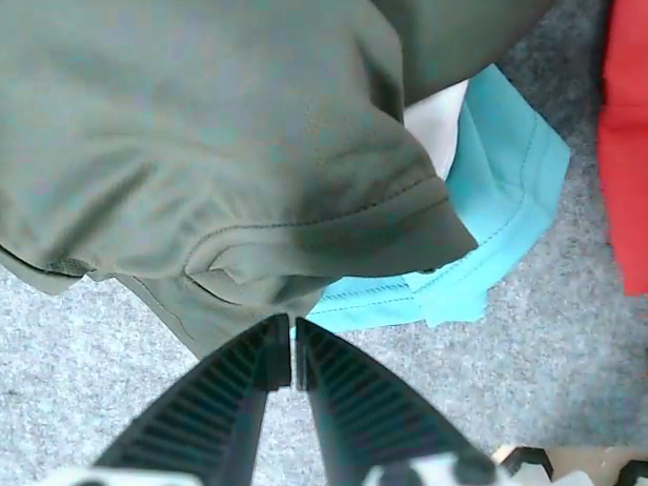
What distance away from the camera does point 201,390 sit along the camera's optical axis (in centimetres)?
9.8

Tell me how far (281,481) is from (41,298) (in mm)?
163

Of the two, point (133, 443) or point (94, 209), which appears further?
point (94, 209)

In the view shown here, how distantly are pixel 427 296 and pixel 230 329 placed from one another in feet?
0.29

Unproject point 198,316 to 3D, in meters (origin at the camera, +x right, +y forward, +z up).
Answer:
(-0.058, 0.216, -0.033)

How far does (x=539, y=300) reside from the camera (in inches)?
8.69

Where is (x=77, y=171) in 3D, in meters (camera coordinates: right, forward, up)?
(-0.075, 0.145, 0.022)

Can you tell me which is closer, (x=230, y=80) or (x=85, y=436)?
(x=230, y=80)

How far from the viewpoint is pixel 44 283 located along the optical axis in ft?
0.59

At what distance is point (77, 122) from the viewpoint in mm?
132

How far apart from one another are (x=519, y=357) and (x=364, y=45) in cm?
17.4

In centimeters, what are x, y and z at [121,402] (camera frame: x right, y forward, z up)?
(-11.1, 26.0, -8.8)

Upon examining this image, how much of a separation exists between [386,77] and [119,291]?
18.6cm

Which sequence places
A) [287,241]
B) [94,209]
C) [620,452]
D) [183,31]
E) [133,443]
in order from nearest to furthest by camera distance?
[133,443] → [183,31] → [287,241] → [94,209] → [620,452]

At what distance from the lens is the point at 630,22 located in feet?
0.57

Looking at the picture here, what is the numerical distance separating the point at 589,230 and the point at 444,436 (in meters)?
0.16

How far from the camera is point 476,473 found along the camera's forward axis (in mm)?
74

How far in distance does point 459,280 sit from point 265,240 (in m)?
0.09

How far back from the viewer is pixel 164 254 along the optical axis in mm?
166

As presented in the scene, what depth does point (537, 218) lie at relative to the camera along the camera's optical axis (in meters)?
0.18

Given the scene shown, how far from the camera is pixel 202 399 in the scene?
96mm

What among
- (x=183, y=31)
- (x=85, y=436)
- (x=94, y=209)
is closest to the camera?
(x=183, y=31)

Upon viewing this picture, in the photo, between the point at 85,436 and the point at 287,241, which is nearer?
the point at 287,241
